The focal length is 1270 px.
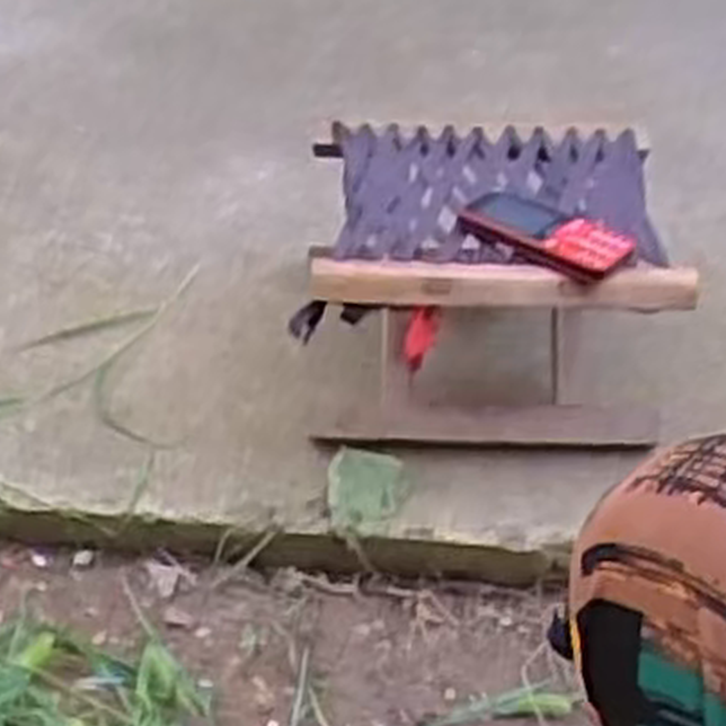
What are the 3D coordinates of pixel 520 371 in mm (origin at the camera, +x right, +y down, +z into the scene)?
(139, 7, 1128)

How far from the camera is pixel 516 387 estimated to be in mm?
1134

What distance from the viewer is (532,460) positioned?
1014 mm

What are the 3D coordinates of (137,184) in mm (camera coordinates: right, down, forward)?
(-232, -183, 1334)

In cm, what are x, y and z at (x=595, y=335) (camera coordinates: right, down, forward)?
(20.4, -2.4, 111.7)

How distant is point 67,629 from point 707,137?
2.875 feet

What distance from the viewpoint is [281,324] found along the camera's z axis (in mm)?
1148

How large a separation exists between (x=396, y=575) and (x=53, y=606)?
26.3cm

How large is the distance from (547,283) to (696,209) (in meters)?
0.450

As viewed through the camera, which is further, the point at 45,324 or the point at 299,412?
the point at 45,324

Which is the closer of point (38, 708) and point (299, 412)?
point (38, 708)

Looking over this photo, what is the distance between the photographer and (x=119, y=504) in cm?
98.3

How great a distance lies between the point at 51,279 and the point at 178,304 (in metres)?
0.128

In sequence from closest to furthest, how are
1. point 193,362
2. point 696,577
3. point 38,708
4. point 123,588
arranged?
point 696,577
point 38,708
point 123,588
point 193,362

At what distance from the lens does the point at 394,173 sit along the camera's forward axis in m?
1.061

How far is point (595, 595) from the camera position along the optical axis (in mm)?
501

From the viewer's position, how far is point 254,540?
0.975 meters

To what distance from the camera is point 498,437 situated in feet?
3.347

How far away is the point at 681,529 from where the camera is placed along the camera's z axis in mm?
474

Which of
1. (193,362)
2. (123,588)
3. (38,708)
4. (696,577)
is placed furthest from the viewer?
(193,362)

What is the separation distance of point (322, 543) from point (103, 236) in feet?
1.449

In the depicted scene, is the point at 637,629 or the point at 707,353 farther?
the point at 707,353

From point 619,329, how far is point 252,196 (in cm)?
42.8
